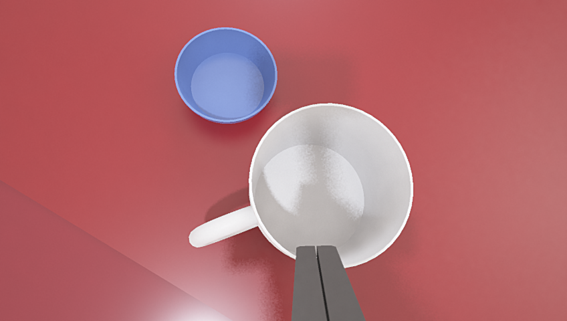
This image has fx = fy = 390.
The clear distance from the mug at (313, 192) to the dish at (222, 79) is 2.3 centimetres.
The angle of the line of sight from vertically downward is 14°.
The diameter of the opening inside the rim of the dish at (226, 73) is 6.3 centimetres.
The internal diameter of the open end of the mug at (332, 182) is 8.2 centimetres.
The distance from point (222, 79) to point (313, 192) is 10.1 centimetres.
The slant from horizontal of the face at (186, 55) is 77°.
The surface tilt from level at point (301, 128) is 87°.
